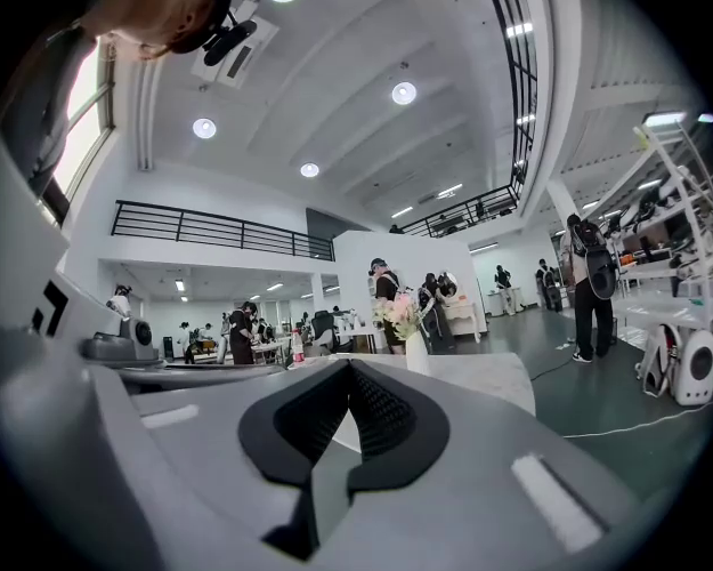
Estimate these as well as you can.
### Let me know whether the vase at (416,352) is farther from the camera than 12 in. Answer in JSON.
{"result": true}

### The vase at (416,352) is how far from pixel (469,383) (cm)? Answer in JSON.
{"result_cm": 22.5}

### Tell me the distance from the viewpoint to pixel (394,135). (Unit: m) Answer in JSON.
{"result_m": 4.357}

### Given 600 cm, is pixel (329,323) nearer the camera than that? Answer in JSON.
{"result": true}

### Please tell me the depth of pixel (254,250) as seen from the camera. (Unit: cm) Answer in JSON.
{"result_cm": 387.6}

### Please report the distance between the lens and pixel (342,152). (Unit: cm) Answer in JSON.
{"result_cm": 480.9}

